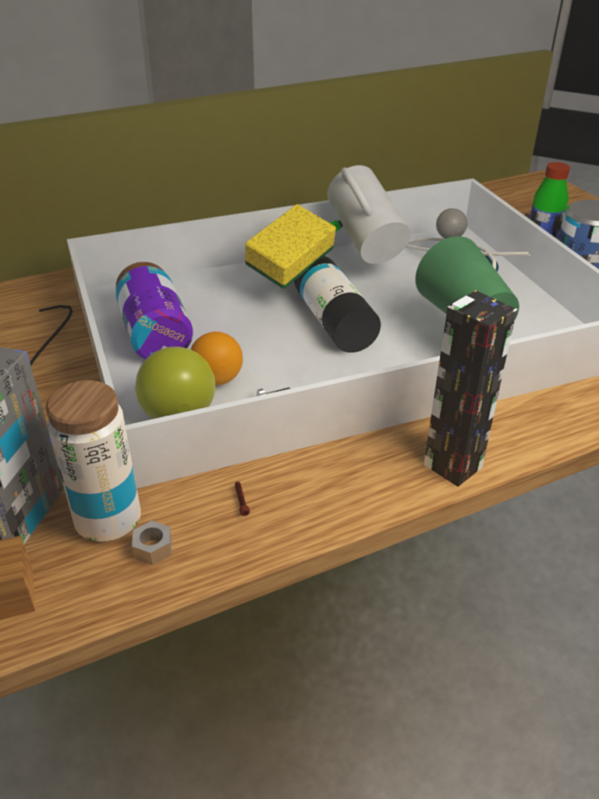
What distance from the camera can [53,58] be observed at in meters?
2.90

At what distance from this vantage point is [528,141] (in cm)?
136.2

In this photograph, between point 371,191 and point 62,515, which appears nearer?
point 62,515

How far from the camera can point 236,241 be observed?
104.2cm

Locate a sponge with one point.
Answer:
(289, 246)

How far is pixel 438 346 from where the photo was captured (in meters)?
0.91

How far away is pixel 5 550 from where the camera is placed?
60.2 centimetres

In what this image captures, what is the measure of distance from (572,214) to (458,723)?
908 mm

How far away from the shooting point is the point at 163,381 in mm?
733

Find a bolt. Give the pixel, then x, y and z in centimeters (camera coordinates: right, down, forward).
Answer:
(242, 501), at (-5.4, 9.5, 69.7)

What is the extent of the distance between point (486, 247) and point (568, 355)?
0.33 meters

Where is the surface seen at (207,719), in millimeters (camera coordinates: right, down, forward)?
(-167, 577, 1342)

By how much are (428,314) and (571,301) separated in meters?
0.18

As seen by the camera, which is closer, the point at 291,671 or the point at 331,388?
the point at 331,388

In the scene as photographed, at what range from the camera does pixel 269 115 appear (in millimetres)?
1112

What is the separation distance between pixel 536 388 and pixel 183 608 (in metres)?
0.47

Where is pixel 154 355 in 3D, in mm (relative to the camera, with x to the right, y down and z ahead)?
(-146, -45, 753)

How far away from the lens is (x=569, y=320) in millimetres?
952

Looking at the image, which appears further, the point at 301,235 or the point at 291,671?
the point at 291,671
